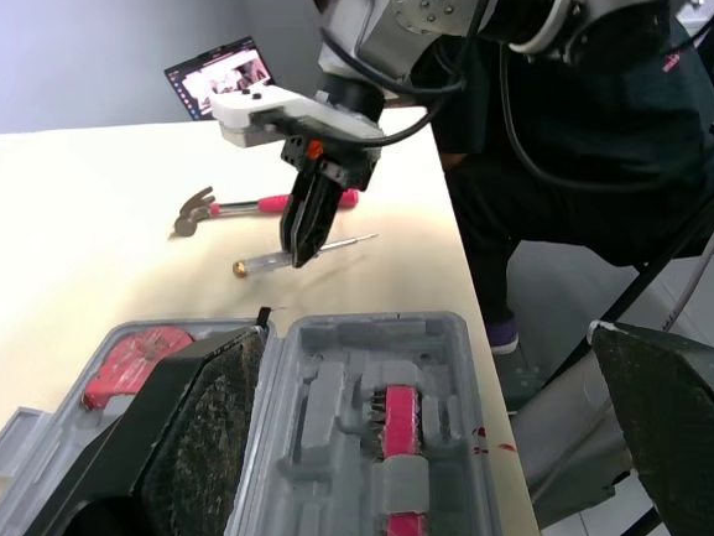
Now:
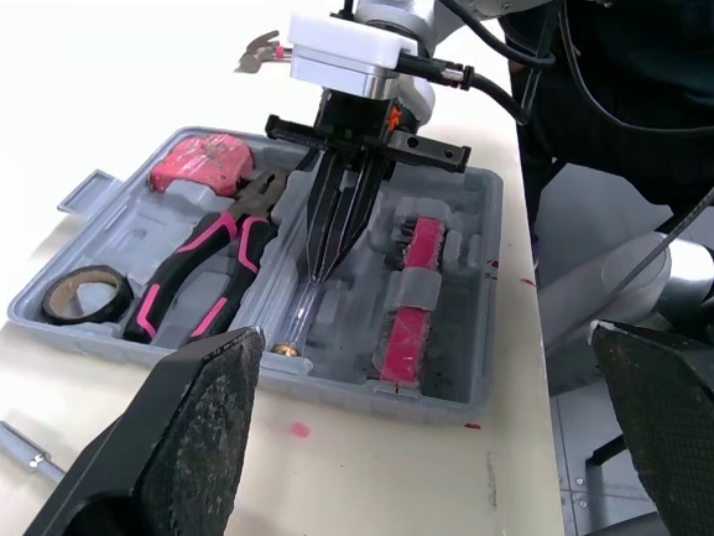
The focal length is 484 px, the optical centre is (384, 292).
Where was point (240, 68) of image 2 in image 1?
[175, 233]
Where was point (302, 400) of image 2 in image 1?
out of view
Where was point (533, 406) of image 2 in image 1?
out of view
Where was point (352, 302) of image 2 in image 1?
[334, 512]
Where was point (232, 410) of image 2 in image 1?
on the gripper
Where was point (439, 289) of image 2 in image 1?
[428, 475]
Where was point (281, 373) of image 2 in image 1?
out of view
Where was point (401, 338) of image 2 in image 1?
out of view
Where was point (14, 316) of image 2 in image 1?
out of view
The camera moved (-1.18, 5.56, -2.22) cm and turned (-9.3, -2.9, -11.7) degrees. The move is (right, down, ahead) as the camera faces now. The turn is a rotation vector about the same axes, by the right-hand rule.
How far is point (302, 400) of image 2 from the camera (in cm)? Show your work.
Same point in image 1: out of view, so can't triangulate
Depth ≈ 22.7 cm
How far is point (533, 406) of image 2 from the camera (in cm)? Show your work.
Same point in image 1: out of view, so can't triangulate
Depth ≈ 23.6 cm
